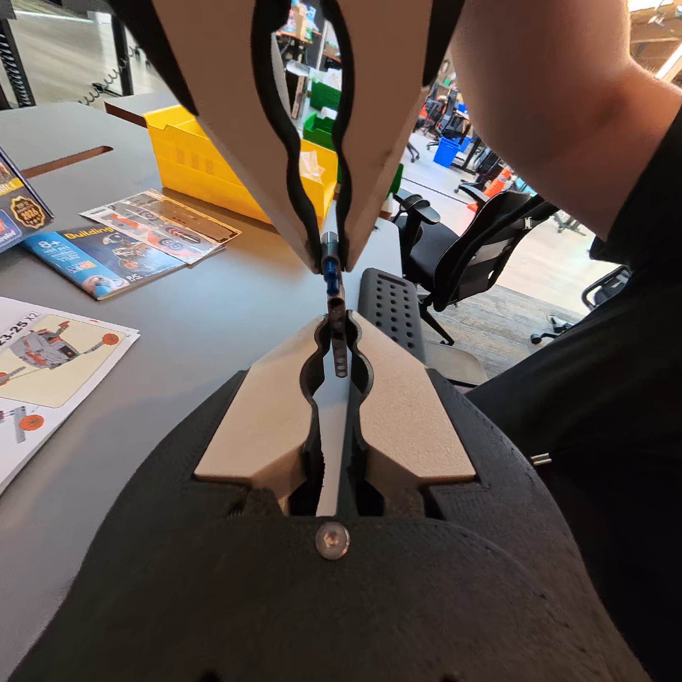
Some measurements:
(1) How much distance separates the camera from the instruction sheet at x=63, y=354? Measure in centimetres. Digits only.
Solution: 25.8
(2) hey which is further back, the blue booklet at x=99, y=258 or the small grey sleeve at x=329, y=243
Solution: blue booklet
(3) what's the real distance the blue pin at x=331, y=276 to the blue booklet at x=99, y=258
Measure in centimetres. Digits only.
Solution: 37.0
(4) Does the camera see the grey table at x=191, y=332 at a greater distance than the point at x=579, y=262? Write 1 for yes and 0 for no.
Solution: 0
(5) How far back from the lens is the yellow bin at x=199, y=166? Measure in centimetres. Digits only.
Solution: 46.2
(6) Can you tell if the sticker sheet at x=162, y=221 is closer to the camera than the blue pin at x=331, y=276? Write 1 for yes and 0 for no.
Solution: 0
